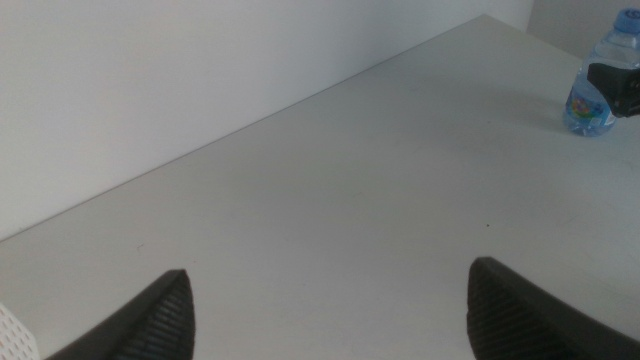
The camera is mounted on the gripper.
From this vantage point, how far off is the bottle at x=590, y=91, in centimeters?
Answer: 56.4 cm.
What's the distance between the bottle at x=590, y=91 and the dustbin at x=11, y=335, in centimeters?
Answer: 68.7 cm.
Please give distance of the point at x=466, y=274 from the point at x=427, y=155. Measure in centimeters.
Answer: 19.0 cm.
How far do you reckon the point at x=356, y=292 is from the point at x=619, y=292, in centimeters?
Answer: 26.6 cm.
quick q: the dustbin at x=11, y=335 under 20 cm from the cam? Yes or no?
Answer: No.
